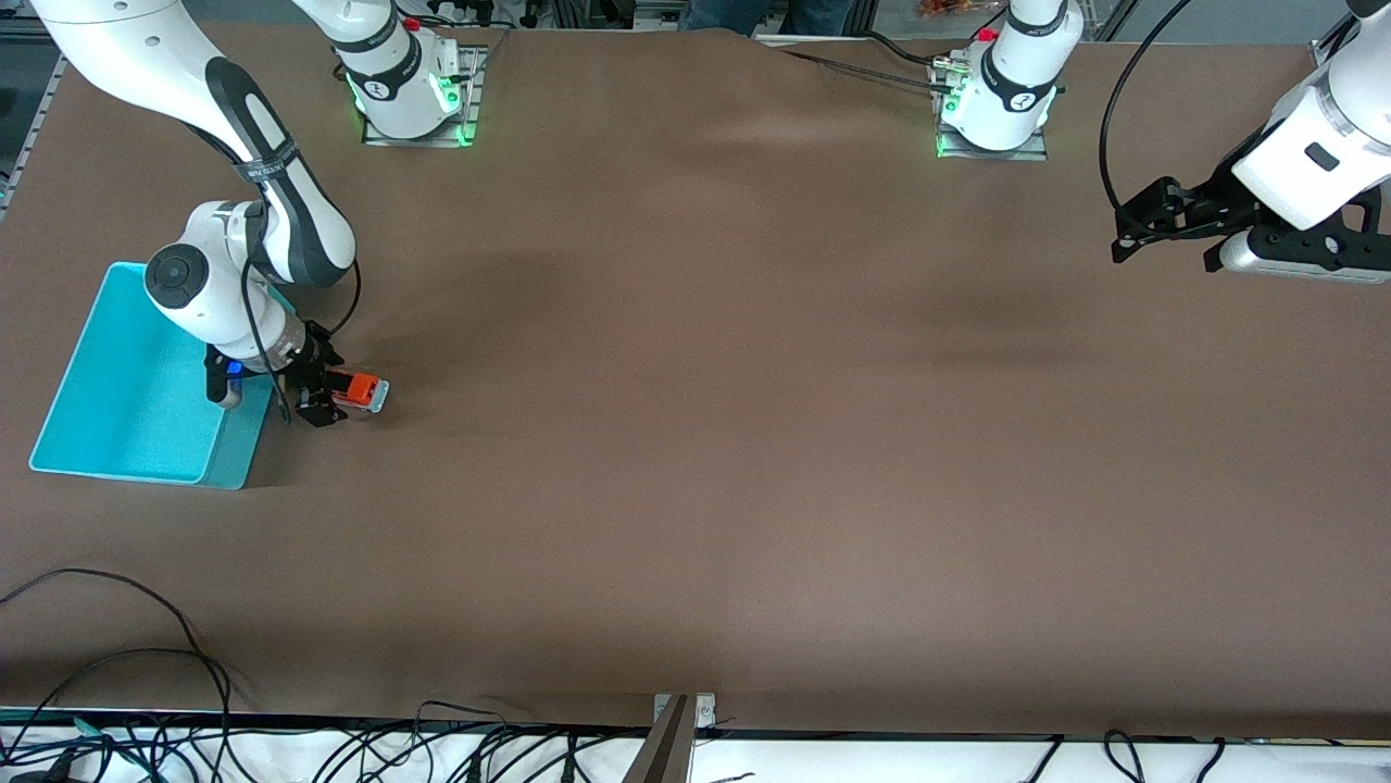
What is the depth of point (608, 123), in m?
1.254
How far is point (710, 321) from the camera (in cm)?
114.3
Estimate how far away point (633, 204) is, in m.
1.211
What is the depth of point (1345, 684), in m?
0.979
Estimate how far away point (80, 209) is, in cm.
121.9
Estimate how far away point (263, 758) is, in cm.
94.5
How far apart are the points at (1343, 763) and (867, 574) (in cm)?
67.4
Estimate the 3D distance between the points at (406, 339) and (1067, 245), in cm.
109.8
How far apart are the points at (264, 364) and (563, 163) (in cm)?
59.6
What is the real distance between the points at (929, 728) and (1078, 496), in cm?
40.3
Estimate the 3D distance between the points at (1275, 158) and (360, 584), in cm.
110.8
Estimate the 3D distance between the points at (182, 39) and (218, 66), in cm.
3.4
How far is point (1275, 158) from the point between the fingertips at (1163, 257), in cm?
21.5
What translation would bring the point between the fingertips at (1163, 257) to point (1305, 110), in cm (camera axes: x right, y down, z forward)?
-4.1, -5.8, -20.5
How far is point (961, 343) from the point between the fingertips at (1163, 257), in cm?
45.7
